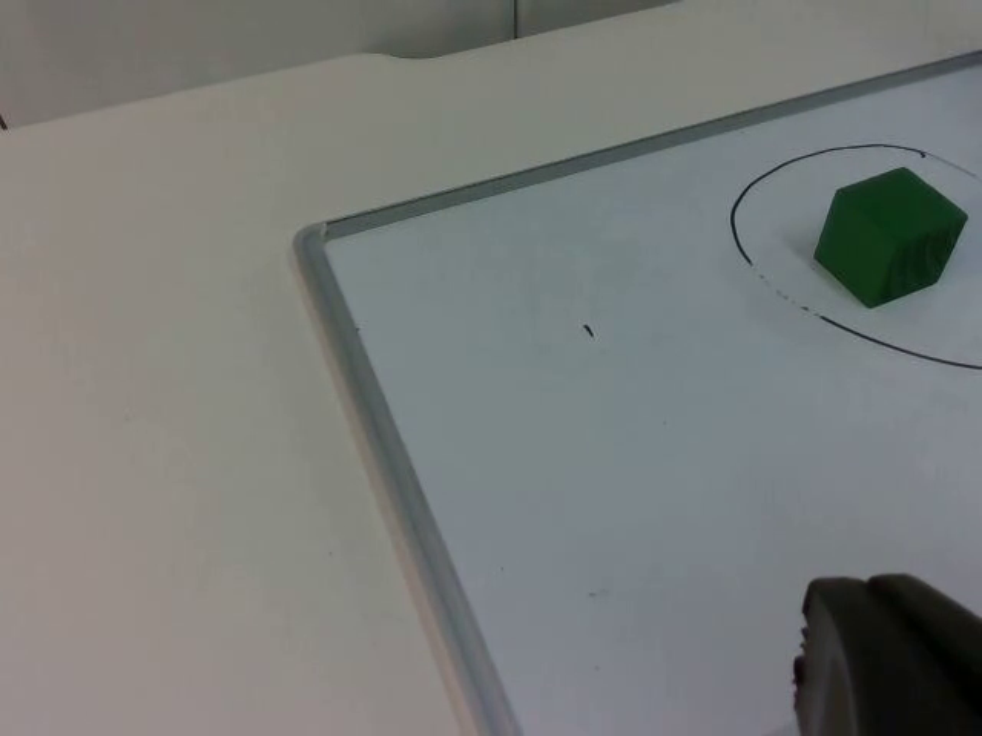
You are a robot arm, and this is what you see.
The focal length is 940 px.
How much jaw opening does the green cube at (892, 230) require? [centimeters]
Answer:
Approximately 7.6 cm.
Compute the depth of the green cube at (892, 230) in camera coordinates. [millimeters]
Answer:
That's 505 mm.
